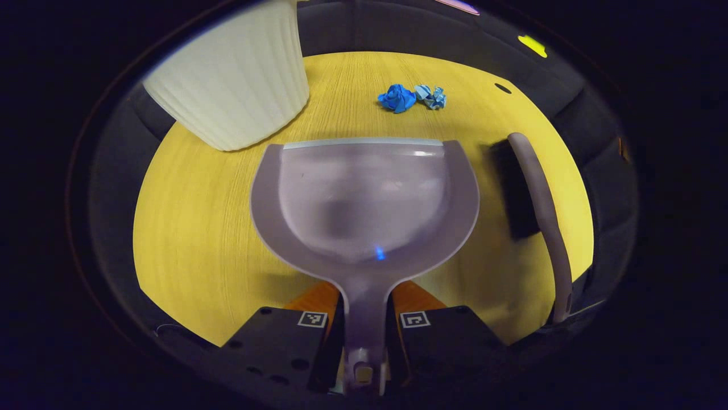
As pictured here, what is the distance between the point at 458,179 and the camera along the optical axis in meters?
0.16

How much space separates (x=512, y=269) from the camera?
5.80 inches

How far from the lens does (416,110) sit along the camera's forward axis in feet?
0.70

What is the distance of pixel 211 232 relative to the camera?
167 millimetres

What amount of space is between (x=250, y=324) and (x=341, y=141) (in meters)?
0.18

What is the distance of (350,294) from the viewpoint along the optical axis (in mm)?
106

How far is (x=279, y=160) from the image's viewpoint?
0.17 meters

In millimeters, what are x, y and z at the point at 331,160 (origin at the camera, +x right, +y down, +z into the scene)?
(-31, -54, 173)

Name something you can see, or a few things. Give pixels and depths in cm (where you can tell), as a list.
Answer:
- smooth mauve dustpan (364, 194): 16.9 cm
- ribbed white bin (233, 86)

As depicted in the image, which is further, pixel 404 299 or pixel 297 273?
pixel 297 273

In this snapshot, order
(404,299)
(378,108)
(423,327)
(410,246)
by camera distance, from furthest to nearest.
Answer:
(378,108) > (410,246) > (404,299) > (423,327)

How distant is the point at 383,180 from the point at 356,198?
0.03 meters

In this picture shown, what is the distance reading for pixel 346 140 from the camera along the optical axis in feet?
0.55

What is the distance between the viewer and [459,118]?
0.21m

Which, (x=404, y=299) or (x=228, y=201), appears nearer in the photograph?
(x=404, y=299)

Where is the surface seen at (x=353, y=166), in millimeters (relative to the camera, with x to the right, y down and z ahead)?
(-10, -46, 174)

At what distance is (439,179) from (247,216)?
21.0 centimetres
